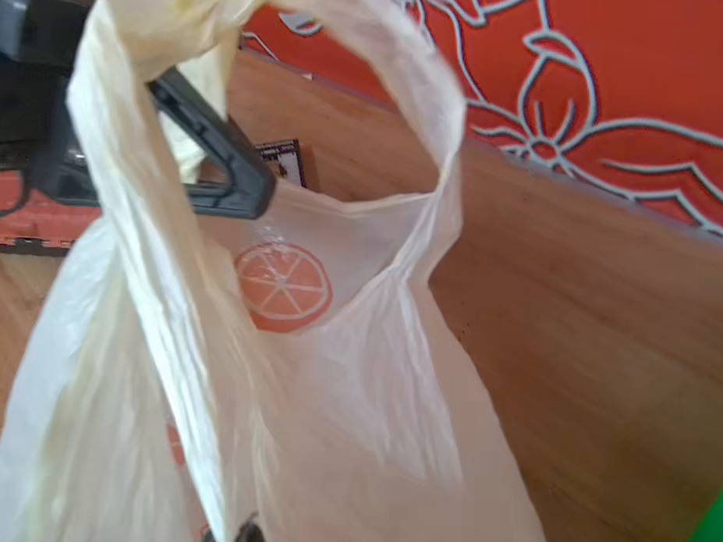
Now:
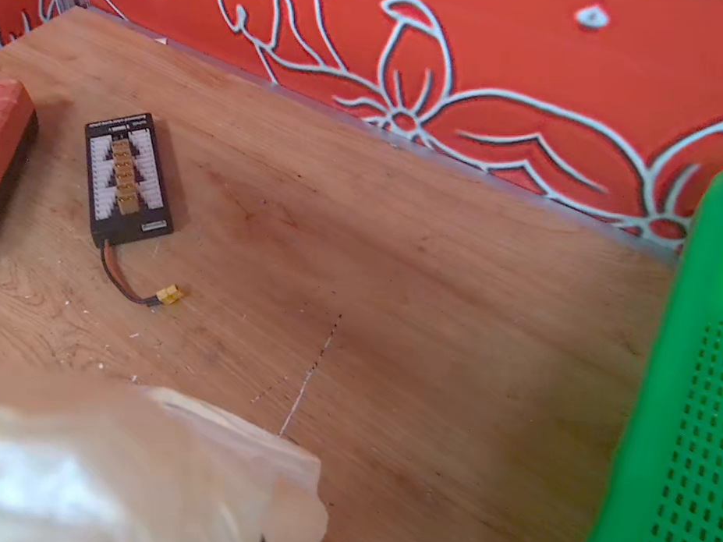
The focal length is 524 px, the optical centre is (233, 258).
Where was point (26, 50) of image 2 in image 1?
hidden
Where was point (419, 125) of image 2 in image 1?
[560, 154]
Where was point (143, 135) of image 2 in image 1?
[290, 157]
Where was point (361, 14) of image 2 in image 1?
[502, 49]
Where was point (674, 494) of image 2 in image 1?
out of view
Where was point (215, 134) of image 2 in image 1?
[355, 159]
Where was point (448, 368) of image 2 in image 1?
[576, 381]
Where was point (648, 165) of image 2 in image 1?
out of view
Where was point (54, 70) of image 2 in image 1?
hidden
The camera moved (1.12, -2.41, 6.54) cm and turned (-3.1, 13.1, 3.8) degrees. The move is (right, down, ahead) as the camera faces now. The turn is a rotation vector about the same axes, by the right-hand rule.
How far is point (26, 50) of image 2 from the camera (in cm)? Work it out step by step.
Match in image 1: hidden, so can't triangulate
Depth ≈ 65.7 cm
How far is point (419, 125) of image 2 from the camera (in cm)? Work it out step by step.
Match in image 1: (560, 154)
Lens distortion: small, but non-square pixels can throw off triangulation
Depth ≈ 51.8 cm
